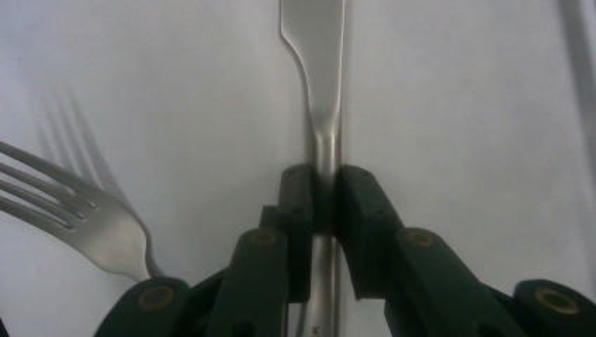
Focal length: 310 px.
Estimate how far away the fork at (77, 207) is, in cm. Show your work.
Actual span ~ 2.4 cm
Opposite edges: (59, 239), (91, 184)
Span in the image = sqrt((91 - 59)**2 + (239 - 184)**2) = 64 px
Distance = focal length * actual span / span in the image = 310 * 2.4 / 64 = 11.6 cm
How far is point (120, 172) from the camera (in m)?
0.11
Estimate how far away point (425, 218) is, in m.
0.11
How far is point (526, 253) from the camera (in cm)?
11.4
